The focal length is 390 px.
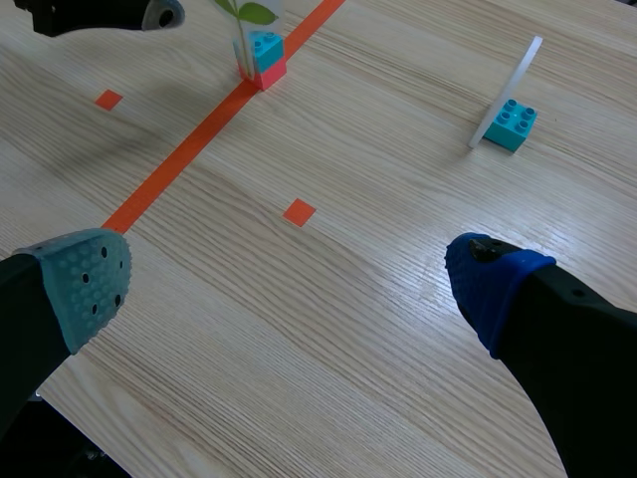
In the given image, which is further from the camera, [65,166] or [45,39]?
[45,39]

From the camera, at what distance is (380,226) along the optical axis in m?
0.31

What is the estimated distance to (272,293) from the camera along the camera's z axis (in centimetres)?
29.0

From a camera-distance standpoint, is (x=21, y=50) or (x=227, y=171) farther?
(x=21, y=50)

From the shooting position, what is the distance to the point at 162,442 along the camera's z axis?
0.25 metres

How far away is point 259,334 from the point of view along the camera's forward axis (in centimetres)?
27.7

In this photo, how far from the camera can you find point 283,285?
0.960 ft

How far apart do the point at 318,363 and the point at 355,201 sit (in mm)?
132

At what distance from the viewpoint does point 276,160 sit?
1.110 ft

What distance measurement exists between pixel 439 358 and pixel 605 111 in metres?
0.29

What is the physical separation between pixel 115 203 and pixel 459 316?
28.6 centimetres

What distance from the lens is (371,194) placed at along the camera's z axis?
325 mm

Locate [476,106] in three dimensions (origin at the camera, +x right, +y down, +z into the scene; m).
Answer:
(0.143, -0.124, 0.365)

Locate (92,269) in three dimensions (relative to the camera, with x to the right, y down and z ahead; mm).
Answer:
(-57, 8, 94)

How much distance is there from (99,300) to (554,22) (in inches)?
19.87

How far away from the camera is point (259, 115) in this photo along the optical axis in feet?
1.18

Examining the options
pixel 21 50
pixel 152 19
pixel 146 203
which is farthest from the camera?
pixel 21 50

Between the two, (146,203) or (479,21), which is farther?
(479,21)

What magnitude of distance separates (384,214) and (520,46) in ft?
0.82

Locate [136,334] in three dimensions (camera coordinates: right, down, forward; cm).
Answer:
(-13.4, 6.9, 27.6)

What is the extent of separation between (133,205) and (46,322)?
10.22 inches

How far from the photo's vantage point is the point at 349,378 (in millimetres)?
265

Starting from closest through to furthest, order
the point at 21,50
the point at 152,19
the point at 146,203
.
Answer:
the point at 152,19 → the point at 146,203 → the point at 21,50
